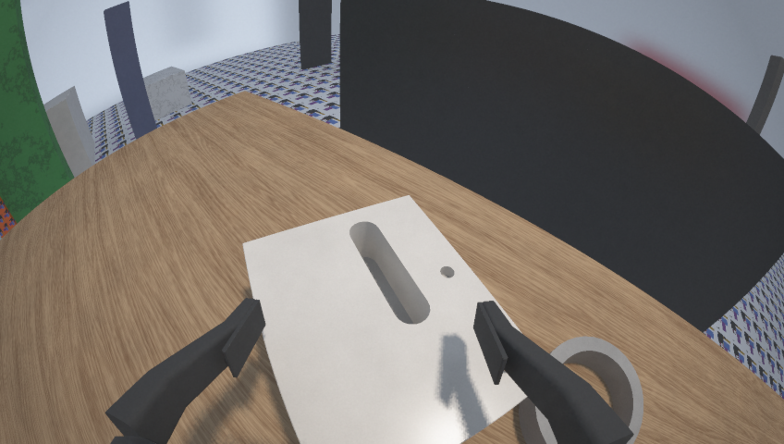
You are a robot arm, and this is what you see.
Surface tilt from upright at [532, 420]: 0 deg
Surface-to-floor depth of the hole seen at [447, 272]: 8 millimeters
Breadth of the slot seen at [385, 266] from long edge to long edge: 20 millimeters
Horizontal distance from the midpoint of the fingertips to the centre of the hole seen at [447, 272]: 62 millimeters
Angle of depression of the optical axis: 44 deg
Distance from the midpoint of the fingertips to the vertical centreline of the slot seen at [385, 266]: 46 millimeters
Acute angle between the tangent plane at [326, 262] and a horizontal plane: 0 deg
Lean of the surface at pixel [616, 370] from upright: 1 deg
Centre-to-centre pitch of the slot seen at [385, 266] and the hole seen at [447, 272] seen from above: 36 millimeters
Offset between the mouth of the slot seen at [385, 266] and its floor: 37 millimeters
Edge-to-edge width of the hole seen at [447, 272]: 9 millimeters
